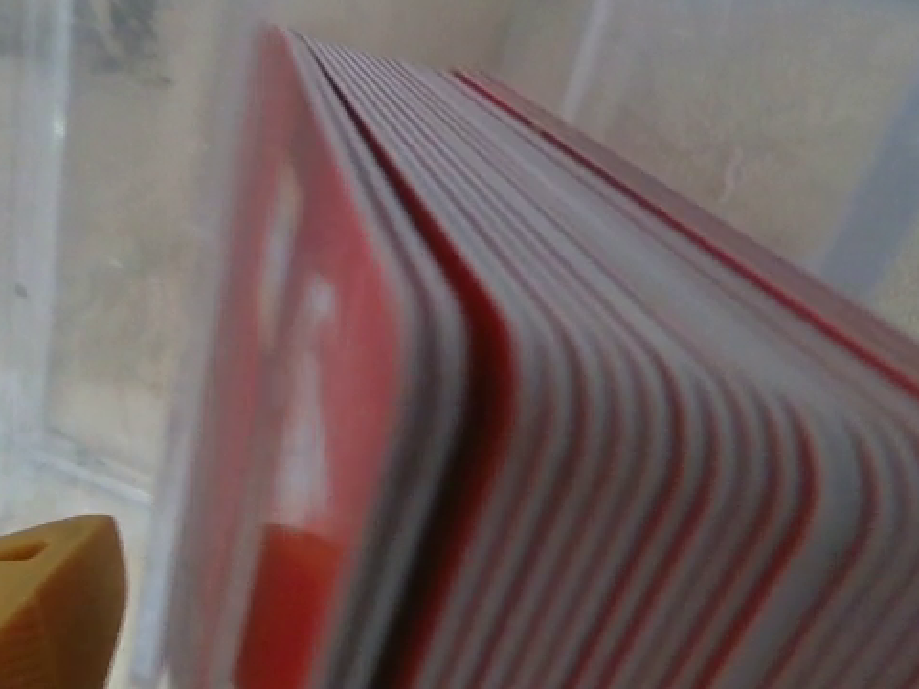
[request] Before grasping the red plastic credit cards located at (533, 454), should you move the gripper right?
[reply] Yes.
